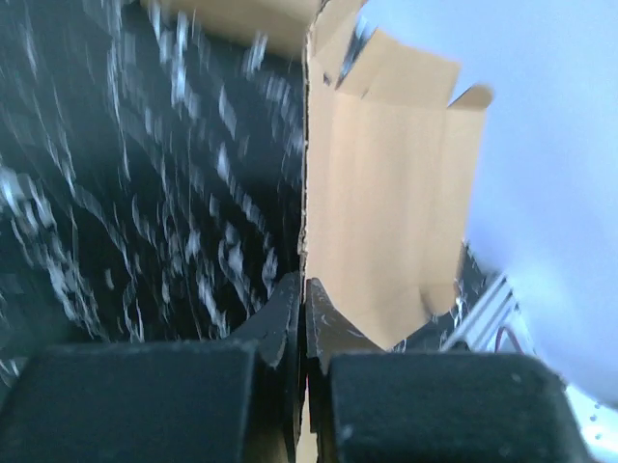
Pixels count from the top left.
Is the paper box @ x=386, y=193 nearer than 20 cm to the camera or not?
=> no
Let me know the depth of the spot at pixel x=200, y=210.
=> 37.7 cm
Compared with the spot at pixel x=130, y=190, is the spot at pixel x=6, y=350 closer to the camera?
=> yes
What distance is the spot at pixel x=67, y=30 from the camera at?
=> 34.2 cm
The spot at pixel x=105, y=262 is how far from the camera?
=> 31.5 cm
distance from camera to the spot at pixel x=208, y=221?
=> 38.0 cm
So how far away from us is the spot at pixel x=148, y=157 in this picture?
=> 35.9 cm
